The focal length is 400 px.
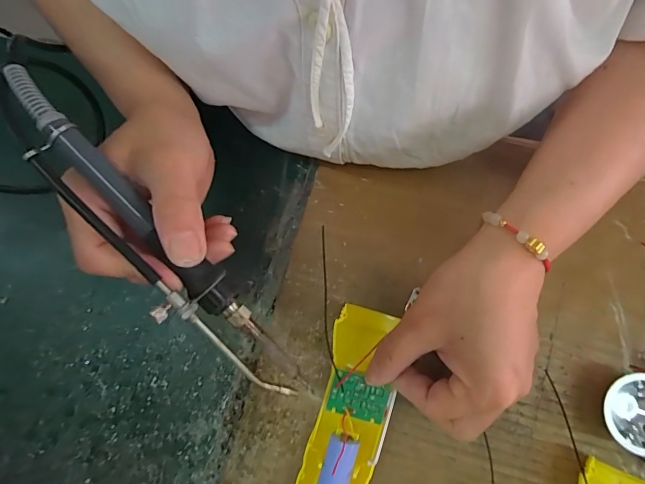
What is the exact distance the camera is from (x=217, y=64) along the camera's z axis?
0.723ft

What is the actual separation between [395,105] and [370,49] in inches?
1.29

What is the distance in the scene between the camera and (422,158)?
262 millimetres

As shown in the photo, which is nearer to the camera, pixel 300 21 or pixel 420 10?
pixel 420 10

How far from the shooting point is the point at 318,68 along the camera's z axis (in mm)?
197

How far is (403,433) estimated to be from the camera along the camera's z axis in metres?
0.249

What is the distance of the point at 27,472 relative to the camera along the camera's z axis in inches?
10.75

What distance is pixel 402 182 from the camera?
0.918ft

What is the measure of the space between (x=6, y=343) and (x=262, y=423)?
0.612 feet

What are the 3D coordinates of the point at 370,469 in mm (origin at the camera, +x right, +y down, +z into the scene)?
(29, 132, 230)

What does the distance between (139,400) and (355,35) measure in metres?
0.263

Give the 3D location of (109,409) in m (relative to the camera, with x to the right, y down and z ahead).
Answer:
(-0.140, 0.112, 0.281)

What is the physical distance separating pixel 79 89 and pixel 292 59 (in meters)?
0.170

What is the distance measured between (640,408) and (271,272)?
254mm

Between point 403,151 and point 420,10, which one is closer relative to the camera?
point 420,10

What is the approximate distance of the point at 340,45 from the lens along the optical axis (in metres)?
0.186

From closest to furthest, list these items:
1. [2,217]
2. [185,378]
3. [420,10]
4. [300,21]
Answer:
[420,10] → [300,21] → [185,378] → [2,217]

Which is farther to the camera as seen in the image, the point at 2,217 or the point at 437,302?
the point at 2,217

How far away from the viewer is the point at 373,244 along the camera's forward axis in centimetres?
28.1

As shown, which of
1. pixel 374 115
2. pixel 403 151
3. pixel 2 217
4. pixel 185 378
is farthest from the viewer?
pixel 2 217

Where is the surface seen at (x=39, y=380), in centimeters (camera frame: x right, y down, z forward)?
(-18.9, 9.3, 29.0)

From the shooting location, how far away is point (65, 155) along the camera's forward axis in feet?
0.644

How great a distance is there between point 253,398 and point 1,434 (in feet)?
0.538
